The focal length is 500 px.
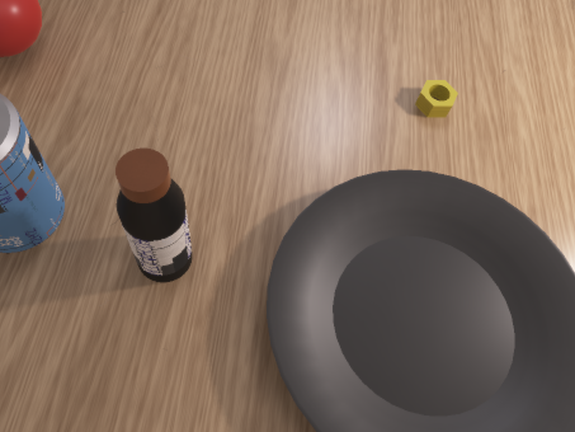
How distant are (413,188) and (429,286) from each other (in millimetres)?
83

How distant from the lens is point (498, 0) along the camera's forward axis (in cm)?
58.9

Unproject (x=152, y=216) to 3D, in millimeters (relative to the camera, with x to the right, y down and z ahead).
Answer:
(-81, 1, 302)

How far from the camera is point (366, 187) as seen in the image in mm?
421

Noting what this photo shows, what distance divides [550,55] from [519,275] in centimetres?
27.8

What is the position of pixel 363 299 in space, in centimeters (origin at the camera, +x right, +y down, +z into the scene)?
(5.9, 6.5, 39.3)

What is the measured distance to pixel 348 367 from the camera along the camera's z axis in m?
0.365

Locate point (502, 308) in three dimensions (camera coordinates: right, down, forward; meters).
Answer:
(0.169, 0.073, 0.402)

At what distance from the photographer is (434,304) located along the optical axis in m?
0.397

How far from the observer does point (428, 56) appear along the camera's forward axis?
53.4 centimetres

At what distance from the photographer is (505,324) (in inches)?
15.58

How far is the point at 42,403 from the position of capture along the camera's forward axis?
1.097ft

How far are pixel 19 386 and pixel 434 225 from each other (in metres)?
0.339

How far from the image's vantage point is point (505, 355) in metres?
0.384

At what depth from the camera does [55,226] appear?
1.274ft
